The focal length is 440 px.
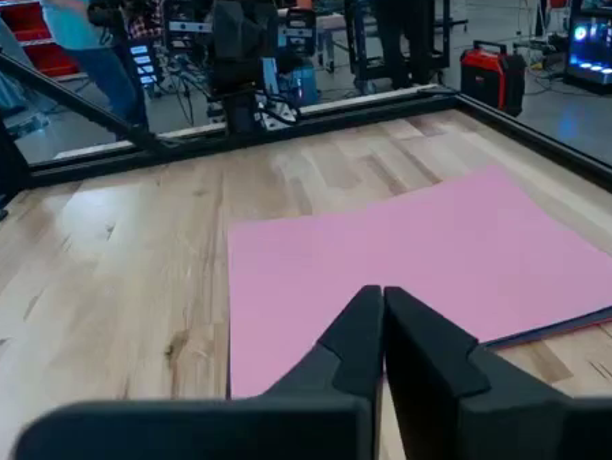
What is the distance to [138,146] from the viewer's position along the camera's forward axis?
29.68 inches

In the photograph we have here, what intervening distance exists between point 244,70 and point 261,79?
0.029 m

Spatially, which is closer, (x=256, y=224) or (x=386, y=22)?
(x=256, y=224)

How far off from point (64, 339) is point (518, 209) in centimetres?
43.3

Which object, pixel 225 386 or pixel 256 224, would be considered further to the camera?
pixel 256 224

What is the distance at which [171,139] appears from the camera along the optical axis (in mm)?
773

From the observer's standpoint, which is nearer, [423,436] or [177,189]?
[423,436]

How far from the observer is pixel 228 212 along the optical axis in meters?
0.551

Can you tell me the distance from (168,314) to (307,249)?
5.36 inches

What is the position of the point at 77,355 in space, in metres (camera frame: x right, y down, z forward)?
(-0.180, 0.099, 0.363)

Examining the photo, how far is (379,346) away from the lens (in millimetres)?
72

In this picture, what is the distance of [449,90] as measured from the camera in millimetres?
811

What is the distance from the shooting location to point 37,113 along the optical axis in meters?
3.003

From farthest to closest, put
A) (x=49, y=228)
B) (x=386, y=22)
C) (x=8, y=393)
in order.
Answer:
(x=386, y=22) → (x=49, y=228) → (x=8, y=393)

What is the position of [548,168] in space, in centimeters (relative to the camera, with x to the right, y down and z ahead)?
(29.4, -7.5, 51.2)

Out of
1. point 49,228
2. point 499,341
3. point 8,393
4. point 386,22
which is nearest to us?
point 499,341

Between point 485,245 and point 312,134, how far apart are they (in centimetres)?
44.6

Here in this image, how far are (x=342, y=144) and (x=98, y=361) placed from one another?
0.475 m

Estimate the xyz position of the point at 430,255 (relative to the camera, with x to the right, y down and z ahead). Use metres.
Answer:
(0.110, 0.023, 0.383)

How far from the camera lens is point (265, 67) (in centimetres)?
72.6

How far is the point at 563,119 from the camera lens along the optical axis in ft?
9.498

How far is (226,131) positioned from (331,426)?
76.3 centimetres

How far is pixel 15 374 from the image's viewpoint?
35.7cm
